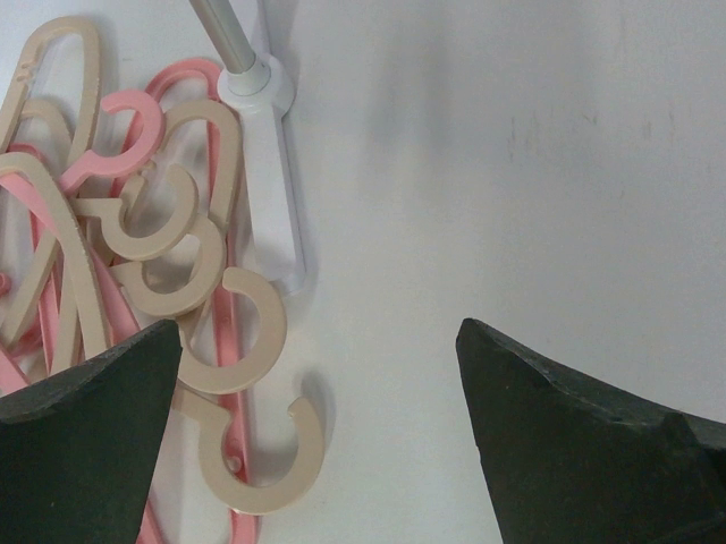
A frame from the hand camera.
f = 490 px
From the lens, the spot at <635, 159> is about 0.335m away.
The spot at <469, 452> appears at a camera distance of 0.287m.
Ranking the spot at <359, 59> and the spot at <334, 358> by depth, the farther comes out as the spot at <359, 59>.
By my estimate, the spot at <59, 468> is 0.076m from the camera.
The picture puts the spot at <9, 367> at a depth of 0.308m.
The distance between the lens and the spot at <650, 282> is 0.306m.
